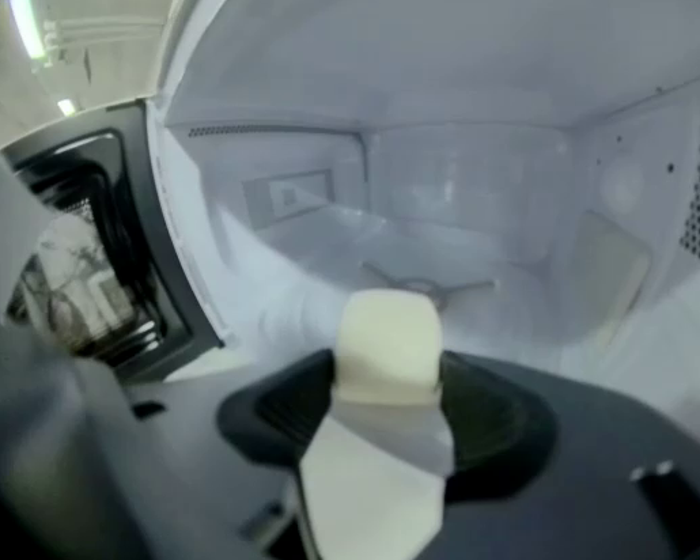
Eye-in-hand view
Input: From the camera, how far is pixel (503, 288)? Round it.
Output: roughly 8 inches
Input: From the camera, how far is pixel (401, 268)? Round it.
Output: roughly 10 inches
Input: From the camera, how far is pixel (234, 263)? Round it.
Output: roughly 8 inches
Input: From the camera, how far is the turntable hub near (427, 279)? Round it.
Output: roughly 9 inches
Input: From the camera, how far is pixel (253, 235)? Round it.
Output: roughly 8 inches
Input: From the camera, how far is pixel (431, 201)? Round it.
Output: roughly 11 inches
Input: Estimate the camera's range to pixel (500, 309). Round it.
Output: roughly 7 inches
